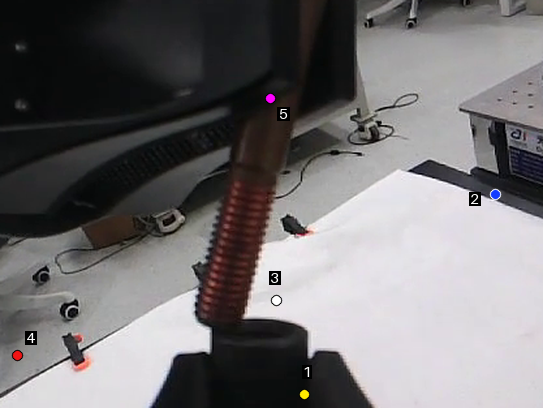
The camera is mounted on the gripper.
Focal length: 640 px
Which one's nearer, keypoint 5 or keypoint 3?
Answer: keypoint 5
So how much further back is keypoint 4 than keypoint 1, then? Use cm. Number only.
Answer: 196.0
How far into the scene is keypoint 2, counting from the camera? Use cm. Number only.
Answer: 75.4
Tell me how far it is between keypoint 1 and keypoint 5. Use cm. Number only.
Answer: 4.8
